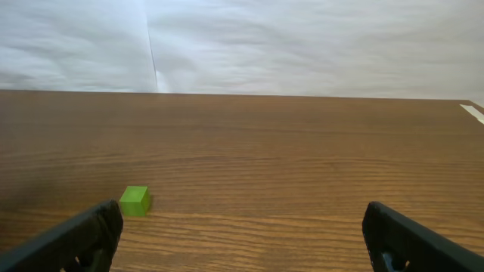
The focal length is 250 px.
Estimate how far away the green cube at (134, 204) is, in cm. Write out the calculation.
True span ≈ 3.7 cm
Edge pixels: (134, 186), (134, 215)
Span in pixels = 215 − 186 = 29 px
Distance = focal length × true span / span in pixels = 250 × 3.7 / 29 = 31.9 cm
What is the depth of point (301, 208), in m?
0.327
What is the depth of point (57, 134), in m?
0.473
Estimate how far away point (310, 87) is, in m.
0.631
